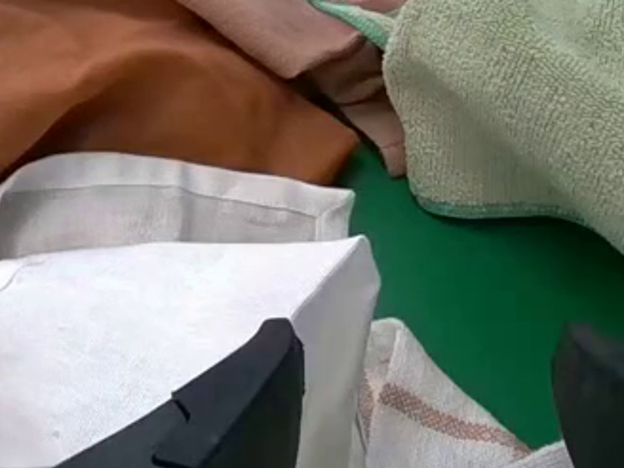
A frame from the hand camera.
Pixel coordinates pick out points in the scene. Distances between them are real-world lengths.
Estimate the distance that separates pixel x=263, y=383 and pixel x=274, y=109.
Pixel x=274, y=109 lies at a distance from pixel x=263, y=383 of about 0.209 m.
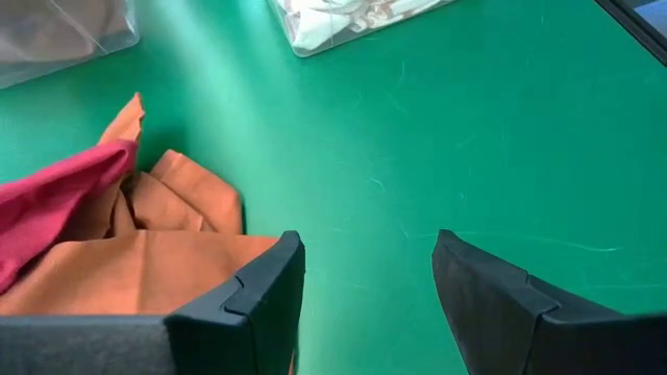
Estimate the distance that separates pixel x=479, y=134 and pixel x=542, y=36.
Pixel x=542, y=36 lies at a distance from pixel x=479, y=134 of about 0.136 m.
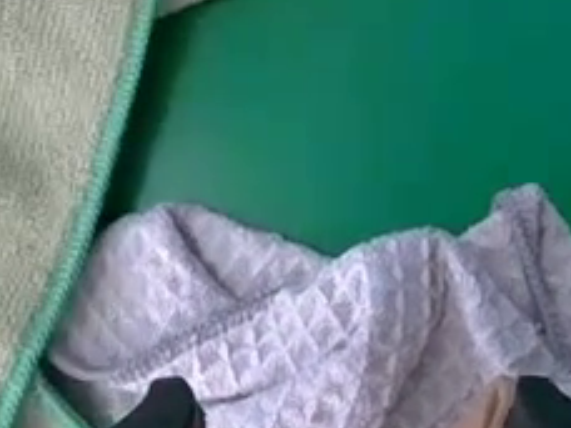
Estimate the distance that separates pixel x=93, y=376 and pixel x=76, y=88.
Pixel x=76, y=88 lies at a distance from pixel x=93, y=376 of about 0.075 m.
